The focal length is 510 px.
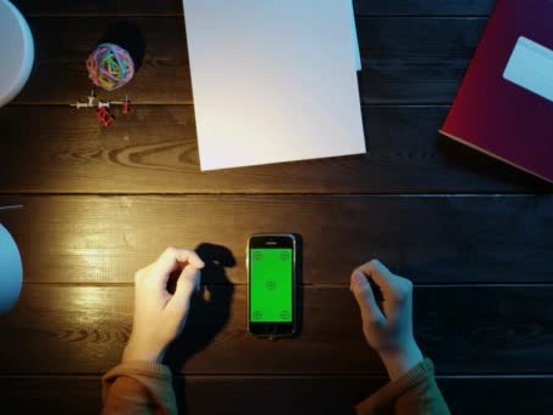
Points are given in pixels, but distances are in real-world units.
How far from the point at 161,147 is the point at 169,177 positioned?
0.05 meters

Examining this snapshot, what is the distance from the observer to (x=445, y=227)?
2.82 feet

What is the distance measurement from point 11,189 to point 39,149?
0.08 m

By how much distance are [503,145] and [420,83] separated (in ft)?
0.55

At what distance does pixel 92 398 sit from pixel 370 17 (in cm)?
78

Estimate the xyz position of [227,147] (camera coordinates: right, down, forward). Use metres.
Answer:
(-0.08, -0.10, 0.83)

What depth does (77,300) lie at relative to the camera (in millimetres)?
826

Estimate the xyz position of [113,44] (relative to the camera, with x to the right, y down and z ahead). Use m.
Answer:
(-0.26, -0.26, 0.82)

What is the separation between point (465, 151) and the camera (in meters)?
0.86

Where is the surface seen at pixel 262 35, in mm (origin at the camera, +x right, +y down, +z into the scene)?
(-23, -280, 834)

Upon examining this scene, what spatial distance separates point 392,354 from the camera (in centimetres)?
79

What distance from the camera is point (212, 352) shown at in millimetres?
832

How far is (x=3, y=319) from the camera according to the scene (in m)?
0.81

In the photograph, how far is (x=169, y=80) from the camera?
0.84 m

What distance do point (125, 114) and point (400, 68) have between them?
1.52ft

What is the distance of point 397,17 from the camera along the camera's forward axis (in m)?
0.87

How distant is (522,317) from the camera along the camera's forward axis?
86 cm

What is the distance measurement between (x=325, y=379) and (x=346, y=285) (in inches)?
6.1
